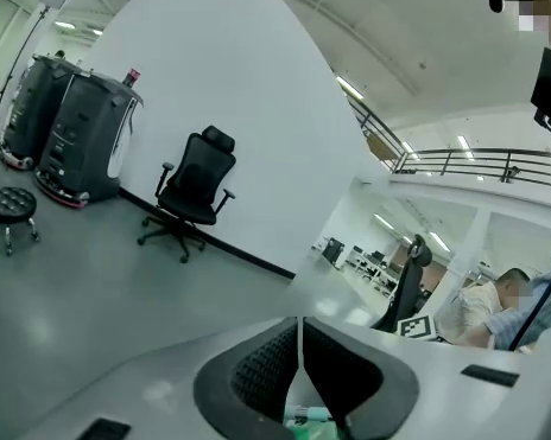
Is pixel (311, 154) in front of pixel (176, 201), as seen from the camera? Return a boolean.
False
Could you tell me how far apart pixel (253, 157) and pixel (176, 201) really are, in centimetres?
92 cm
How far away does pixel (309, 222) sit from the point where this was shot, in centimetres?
223 cm
